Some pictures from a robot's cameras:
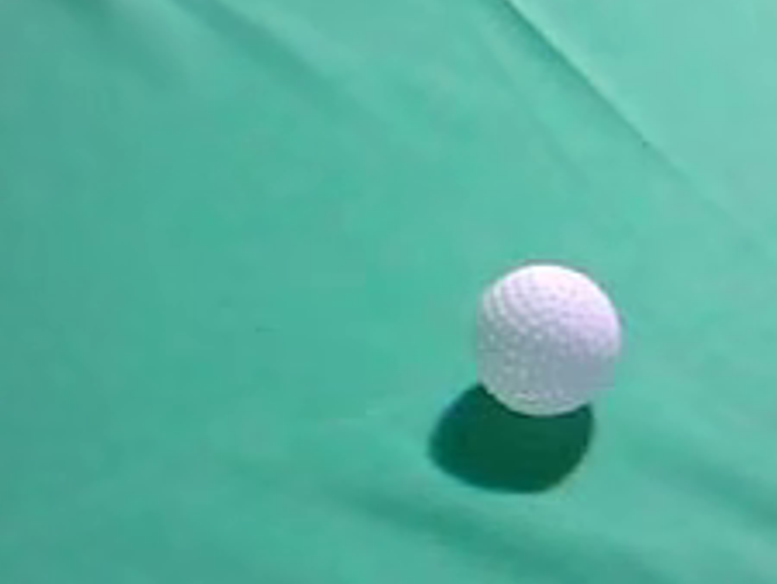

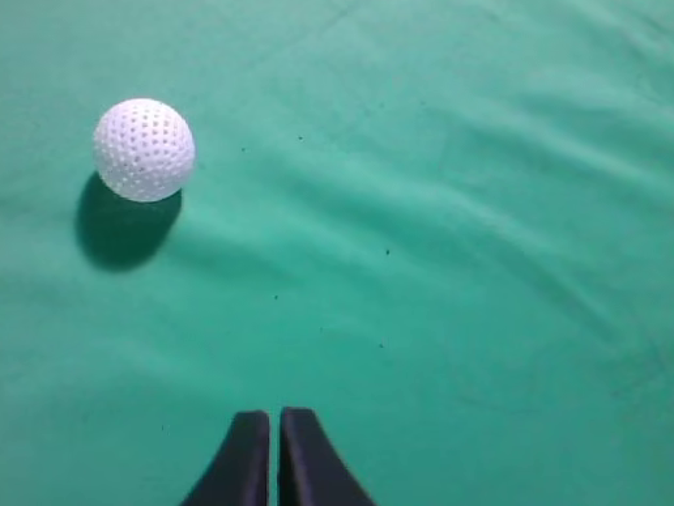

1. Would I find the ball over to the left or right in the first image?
right
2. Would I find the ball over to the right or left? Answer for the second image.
left
